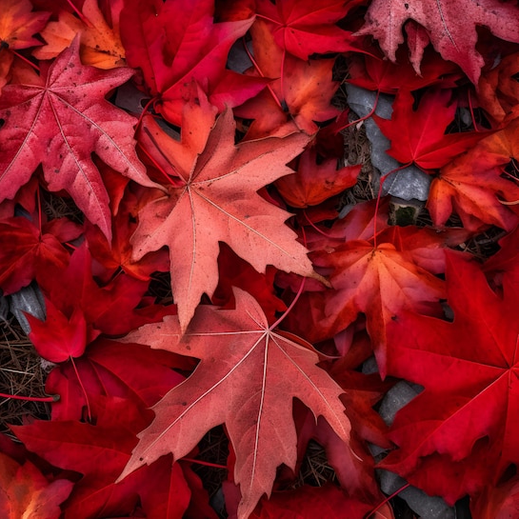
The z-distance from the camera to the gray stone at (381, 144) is 38.9 centimeters.
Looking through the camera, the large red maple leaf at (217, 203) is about 34.7 centimeters away.
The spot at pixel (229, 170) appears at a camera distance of 34.6 centimeters.
